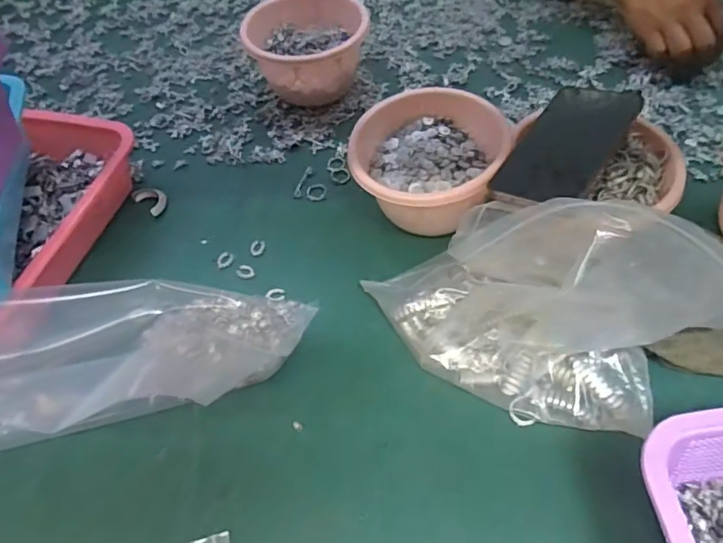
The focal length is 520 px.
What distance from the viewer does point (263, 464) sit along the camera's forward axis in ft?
1.351

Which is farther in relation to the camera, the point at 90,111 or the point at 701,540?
the point at 90,111

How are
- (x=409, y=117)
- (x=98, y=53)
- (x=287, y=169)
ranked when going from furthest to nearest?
(x=98, y=53), (x=287, y=169), (x=409, y=117)

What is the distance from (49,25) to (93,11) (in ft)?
0.224

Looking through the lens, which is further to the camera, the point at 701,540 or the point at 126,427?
the point at 126,427

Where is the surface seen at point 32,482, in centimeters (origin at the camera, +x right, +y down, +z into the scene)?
(-26.3, 16.8, 42.3)

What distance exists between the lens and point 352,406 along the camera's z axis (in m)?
0.434

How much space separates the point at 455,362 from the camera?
0.423 m

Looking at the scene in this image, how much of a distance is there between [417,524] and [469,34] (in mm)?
612

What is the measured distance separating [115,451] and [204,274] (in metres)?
0.175

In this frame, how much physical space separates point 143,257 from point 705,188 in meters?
0.582

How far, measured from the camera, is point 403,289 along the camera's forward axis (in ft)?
1.574

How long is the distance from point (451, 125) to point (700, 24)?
31.4 cm

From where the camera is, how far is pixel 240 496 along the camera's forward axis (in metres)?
0.401

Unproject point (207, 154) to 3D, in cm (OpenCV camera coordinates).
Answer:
(-18.3, -13.9, 62.0)

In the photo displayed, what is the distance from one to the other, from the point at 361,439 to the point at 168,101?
1.678 ft

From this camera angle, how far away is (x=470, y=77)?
2.158 feet

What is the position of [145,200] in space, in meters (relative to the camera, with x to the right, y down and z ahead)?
(-0.243, -0.080, 0.586)

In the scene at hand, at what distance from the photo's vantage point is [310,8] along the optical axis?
656 millimetres

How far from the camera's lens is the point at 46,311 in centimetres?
43.9

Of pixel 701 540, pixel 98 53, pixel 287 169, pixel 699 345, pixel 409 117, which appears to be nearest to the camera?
pixel 701 540

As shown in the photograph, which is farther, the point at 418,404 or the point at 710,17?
the point at 710,17

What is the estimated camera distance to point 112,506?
1.355ft
